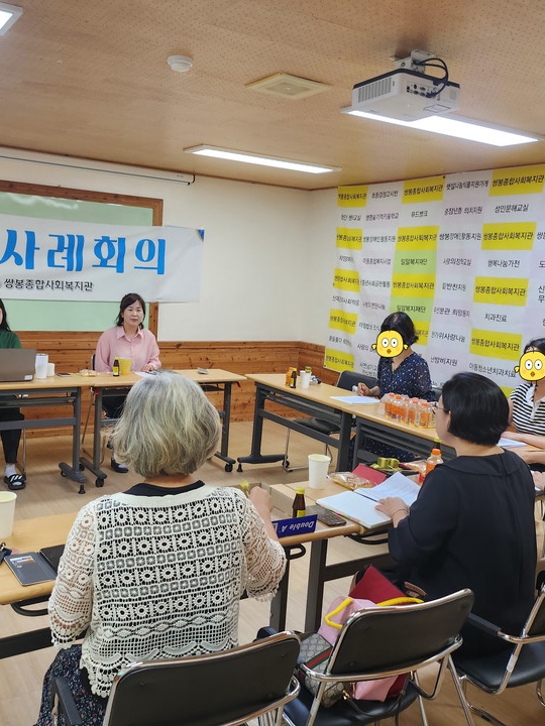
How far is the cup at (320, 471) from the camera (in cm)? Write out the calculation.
Edges: (318, 454), (318, 489)
Real span ≈ 13.2 cm
Apparent span = 489 − 454 = 35 px
Focal length ≈ 670 px
Depth = focal length × real span / apparent span = 670 × 13.2 / 35 = 252.7 cm
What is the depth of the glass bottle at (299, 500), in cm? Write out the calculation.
Edges: (299, 487), (298, 517)
Real span ≈ 9.8 cm
Apparent span = √((299 − 298)² + (517 − 487)²) = 30 px
Depth = focal length × real span / apparent span = 670 × 9.8 / 30 = 218.9 cm
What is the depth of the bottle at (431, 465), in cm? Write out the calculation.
Edges: (439, 448), (423, 480)
Real span ≈ 14.8 cm
Apparent span = √((439 − 423)² + (480 − 448)²) = 36 px
Depth = focal length × real span / apparent span = 670 × 14.8 / 36 = 275.4 cm
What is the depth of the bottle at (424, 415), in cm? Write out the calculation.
Edges: (426, 400), (421, 427)
Real span ≈ 15.4 cm
Apparent span = √((426 − 421)² + (427 − 400)²) = 27 px
Depth = focal length × real span / apparent span = 670 × 15.4 / 27 = 382.1 cm
